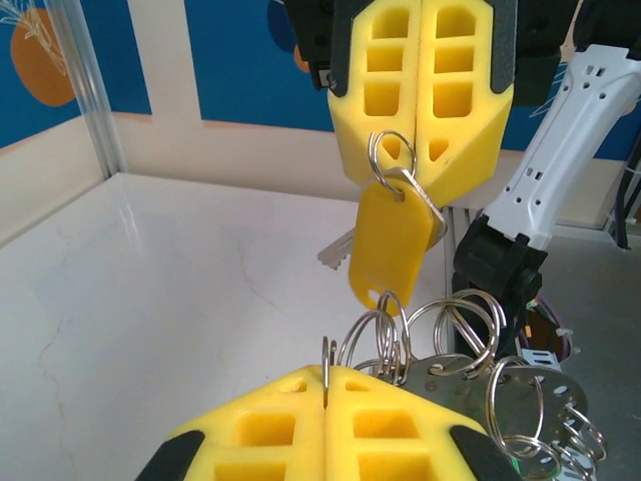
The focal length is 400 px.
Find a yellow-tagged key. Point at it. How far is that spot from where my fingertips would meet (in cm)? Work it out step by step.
Where the fingertips would meet: at (327, 386), depth ≈ 9.4 cm
Yellow-tagged key: at (397, 225), depth ≈ 11.1 cm
Ahead = object depth - fingertip depth = 11.1 - 9.4 = 1.7 cm
Right of the fingertips ≈ 2.0 cm
Down from the fingertips ≈ -3.9 cm
Distance = sqrt(ahead^2 + right^2 + down^2) = sqrt(1.7^2 + 2.0^2 + (-3.9)^2) = 4.7 cm
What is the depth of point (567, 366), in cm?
45.9
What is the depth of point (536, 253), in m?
0.401
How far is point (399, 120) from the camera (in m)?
0.109
